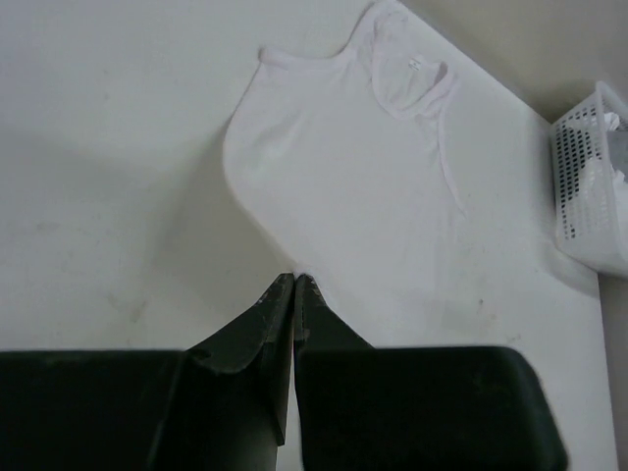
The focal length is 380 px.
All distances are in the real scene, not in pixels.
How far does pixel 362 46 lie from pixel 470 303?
374 mm

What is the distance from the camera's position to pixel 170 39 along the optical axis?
14.35 inches

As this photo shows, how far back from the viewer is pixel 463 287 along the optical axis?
1.690ft

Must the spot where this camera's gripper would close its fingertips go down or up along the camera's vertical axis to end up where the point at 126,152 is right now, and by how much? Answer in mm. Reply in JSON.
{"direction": "up", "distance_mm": 92}

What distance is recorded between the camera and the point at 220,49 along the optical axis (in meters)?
0.390

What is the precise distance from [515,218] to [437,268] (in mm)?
221

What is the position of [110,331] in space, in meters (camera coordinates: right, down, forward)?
(-0.151, 0.069, 0.291)

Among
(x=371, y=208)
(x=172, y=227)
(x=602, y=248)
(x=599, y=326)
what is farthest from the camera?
(x=599, y=326)

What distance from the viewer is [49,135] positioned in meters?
0.296

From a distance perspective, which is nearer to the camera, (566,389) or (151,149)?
(151,149)

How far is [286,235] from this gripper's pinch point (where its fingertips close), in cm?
24.0

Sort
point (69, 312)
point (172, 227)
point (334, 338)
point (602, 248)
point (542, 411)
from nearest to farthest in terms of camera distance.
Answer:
point (542, 411), point (334, 338), point (69, 312), point (172, 227), point (602, 248)

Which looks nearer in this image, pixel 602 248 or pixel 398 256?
pixel 398 256

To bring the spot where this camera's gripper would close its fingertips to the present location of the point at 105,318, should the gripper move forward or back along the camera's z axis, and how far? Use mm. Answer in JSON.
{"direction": "forward", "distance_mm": 142}

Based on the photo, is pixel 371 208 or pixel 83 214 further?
pixel 371 208

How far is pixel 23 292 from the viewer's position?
268 mm

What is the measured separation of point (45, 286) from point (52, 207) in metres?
0.059

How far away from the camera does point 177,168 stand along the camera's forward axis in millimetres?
343

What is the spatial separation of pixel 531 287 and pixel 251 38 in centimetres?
54.3

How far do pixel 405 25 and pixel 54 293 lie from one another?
569 millimetres

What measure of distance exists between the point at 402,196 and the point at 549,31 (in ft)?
1.395

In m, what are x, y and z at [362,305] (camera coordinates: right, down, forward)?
(0.061, 0.071, 0.421)

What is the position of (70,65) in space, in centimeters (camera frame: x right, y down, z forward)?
(-19.6, -14.6, 31.3)

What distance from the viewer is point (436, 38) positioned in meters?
0.600

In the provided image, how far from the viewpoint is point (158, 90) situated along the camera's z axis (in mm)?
348

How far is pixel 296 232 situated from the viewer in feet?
1.297

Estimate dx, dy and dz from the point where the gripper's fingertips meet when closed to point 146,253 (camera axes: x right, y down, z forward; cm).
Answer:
(-12.8, -0.6, 16.6)
